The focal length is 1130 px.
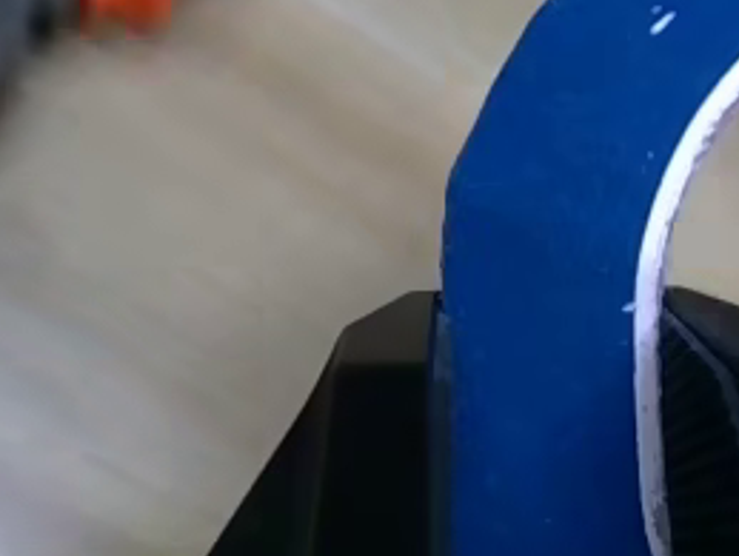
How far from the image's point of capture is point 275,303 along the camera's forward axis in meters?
0.184

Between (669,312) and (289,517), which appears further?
(669,312)

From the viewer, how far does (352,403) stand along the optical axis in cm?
7.7

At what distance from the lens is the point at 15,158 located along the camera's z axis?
6.77 inches

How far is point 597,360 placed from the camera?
9.2cm

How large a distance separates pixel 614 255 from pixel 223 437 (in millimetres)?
92

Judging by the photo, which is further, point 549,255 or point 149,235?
point 149,235

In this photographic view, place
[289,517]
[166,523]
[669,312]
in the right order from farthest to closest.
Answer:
[166,523], [669,312], [289,517]

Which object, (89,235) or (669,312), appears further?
(89,235)

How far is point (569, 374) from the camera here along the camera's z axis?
9.2 cm

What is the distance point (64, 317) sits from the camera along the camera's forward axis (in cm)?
16.8

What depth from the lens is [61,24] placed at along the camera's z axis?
17.8 centimetres

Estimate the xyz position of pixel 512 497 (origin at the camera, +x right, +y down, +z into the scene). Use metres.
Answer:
(0.011, 0.017, 0.090)

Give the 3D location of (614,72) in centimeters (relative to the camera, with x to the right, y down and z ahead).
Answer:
(2.2, -1.8, 9.9)

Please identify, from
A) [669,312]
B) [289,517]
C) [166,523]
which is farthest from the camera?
[166,523]

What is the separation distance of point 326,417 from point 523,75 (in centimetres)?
4.0

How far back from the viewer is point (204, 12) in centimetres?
19.8

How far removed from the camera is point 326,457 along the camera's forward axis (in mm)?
73

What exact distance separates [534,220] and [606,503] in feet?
0.079

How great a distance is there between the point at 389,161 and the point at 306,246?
25mm

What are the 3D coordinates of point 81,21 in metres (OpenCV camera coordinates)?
(-0.046, -0.042, 0.182)

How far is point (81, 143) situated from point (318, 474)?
0.119 m

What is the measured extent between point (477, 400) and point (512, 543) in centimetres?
1.2
